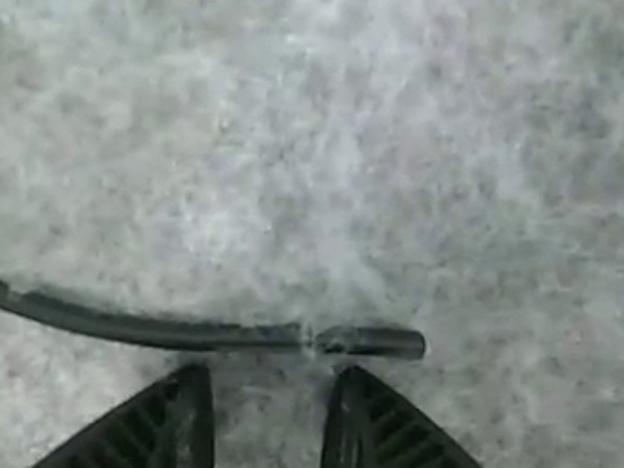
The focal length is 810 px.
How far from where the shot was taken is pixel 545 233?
0.133 m

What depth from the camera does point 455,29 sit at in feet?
0.406

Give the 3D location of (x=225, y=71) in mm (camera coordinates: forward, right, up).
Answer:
(120, -13, 24)

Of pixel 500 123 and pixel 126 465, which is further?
pixel 500 123

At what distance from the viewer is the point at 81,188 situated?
0.118 meters

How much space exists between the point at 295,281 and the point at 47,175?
0.041 m

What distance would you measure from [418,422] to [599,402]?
0.045m

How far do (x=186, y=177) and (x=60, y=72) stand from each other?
0.023m

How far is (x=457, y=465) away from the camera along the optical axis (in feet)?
0.335

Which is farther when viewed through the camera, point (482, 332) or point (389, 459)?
point (482, 332)

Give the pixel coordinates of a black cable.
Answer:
(369, 342)

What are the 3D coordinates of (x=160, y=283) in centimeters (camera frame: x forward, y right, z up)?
(12.3, -2.3, -0.8)

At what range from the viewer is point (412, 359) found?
0.434 ft

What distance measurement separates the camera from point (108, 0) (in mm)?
115

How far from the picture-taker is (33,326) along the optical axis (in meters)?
0.120

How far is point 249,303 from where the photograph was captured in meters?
0.126

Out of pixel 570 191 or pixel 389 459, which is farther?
pixel 570 191

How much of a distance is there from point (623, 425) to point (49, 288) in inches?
3.82
